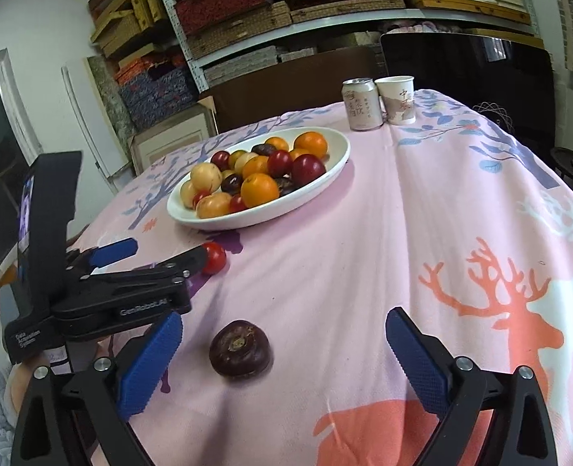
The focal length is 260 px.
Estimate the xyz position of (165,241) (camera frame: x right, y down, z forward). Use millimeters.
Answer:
(-161, 11, 312)

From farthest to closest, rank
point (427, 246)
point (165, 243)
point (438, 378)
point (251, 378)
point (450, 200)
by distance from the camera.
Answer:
1. point (165, 243)
2. point (450, 200)
3. point (427, 246)
4. point (251, 378)
5. point (438, 378)

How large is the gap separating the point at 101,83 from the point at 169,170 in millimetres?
1299

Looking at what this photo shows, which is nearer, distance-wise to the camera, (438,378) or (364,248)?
(438,378)

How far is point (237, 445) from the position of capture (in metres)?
0.107

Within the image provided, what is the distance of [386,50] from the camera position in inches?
31.45

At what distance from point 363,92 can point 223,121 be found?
100.9 centimetres

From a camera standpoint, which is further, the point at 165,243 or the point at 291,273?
the point at 165,243

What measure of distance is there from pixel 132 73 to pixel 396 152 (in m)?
1.682

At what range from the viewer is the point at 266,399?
0.424ft

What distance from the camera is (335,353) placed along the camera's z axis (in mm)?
142

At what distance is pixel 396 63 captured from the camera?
82.1 centimetres

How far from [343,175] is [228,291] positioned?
196 millimetres

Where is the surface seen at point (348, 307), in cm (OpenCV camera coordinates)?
(4.2, 5.1, 16.5)

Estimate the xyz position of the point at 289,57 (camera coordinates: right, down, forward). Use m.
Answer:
(0.017, -0.853, 1.024)

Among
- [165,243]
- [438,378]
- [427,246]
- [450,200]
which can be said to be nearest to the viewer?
[438,378]

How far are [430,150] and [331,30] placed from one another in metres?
1.128

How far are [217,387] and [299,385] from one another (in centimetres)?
5.7

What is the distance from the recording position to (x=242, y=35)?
92.6 centimetres

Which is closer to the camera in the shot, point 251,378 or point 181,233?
point 251,378

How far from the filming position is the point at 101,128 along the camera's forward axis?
1.157 metres

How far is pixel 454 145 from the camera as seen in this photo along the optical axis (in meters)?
0.270

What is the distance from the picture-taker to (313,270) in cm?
20.4
